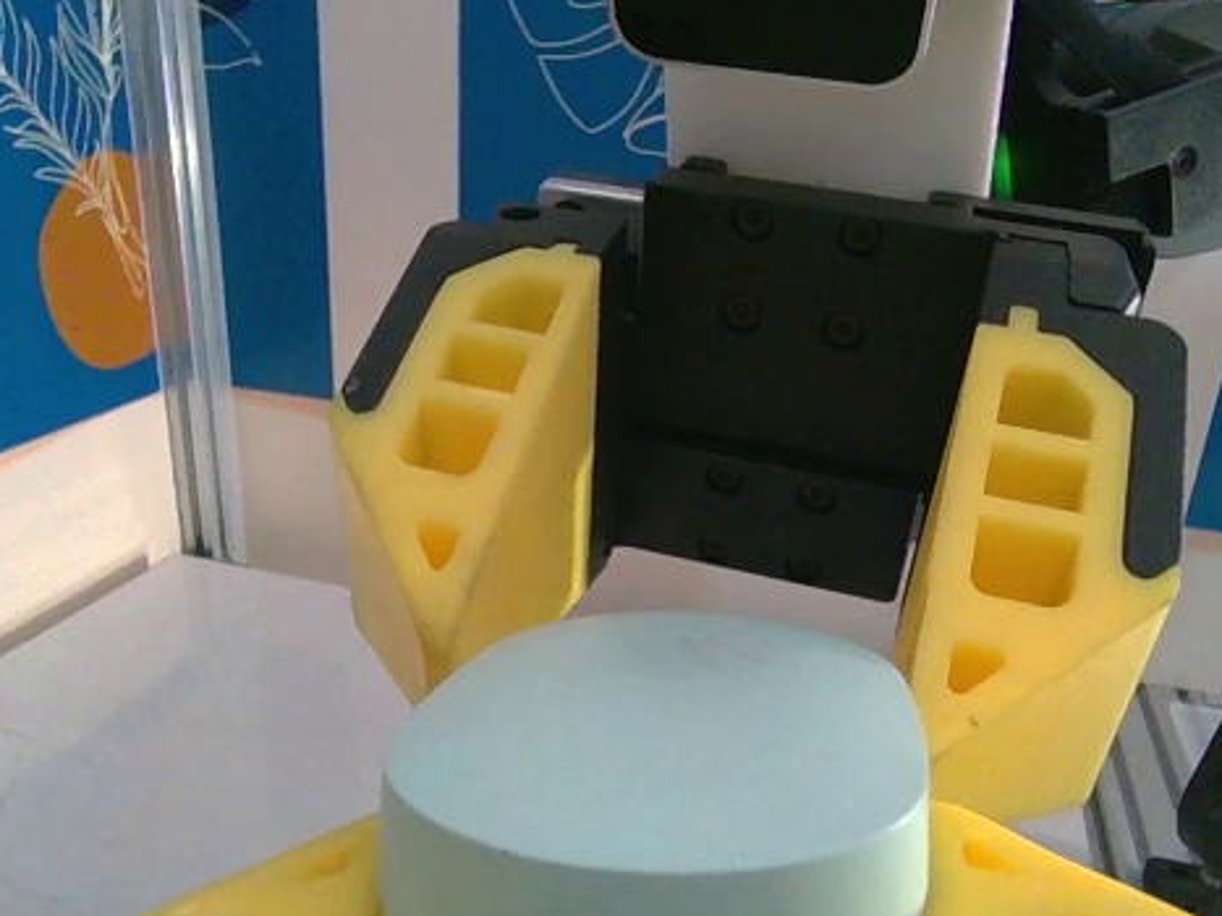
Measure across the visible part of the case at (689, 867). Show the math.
Actual size ≈ 3.6 cm
Opposite edges: (380, 867), (927, 867)
Size in pixels = 927 − 380 = 547 px
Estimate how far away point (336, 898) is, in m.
0.072
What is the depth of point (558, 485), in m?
0.141
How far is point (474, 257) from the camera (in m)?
0.144
